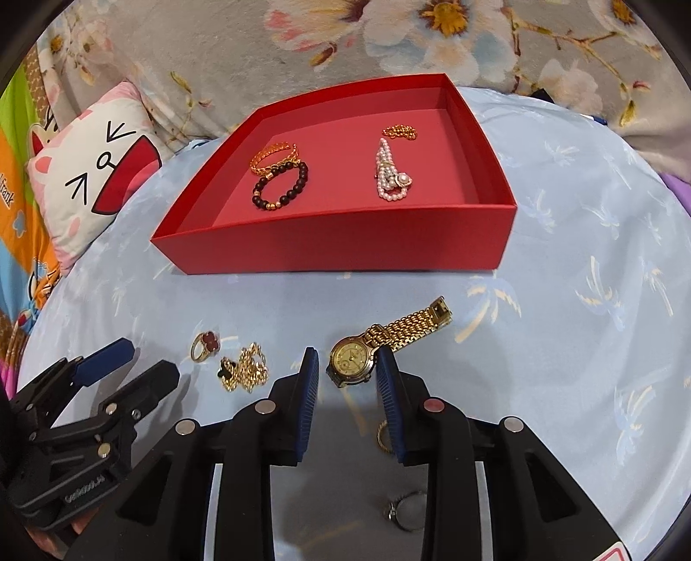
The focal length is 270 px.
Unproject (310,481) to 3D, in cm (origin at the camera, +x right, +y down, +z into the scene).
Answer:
(-1.7, 8.6, 9.7)

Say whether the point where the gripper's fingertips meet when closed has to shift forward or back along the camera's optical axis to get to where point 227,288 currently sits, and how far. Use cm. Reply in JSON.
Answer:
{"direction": "forward", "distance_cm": 5.2}

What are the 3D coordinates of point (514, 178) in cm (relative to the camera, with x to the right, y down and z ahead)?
(14.9, -10.0, 18.9)

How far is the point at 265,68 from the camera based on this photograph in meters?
0.321

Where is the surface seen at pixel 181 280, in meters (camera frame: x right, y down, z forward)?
(-0.144, -0.009, 0.201)

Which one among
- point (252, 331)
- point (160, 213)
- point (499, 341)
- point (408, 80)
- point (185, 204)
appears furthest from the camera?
point (160, 213)

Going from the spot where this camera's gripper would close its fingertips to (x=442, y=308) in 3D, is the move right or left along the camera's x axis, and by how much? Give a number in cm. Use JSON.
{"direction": "right", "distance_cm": 4.8}

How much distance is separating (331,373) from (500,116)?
32.6 centimetres

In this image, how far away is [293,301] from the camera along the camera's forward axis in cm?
16.2

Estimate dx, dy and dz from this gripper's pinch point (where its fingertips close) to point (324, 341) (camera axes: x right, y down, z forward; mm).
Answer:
(-13, -9, 12)

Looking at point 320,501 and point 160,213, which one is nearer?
point 320,501

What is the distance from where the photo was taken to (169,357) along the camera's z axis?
0.506 ft

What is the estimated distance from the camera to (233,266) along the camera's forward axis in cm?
17.8

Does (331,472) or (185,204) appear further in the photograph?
(185,204)

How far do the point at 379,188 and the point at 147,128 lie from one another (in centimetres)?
57.7

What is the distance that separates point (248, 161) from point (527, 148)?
31.4 centimetres

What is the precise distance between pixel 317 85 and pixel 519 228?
0.399m

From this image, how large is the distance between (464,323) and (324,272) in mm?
90

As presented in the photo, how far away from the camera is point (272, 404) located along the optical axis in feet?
0.256

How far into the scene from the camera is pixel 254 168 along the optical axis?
256 millimetres

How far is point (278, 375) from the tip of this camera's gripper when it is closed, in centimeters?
3.9

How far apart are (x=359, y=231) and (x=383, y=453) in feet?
0.344

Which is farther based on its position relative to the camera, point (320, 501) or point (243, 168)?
point (243, 168)

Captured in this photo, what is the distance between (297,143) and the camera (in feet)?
0.911

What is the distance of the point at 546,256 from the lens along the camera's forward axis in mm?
140

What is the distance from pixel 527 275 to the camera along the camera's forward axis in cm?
13.6

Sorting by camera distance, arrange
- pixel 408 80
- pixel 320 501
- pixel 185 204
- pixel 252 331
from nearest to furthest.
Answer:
1. pixel 320 501
2. pixel 252 331
3. pixel 185 204
4. pixel 408 80
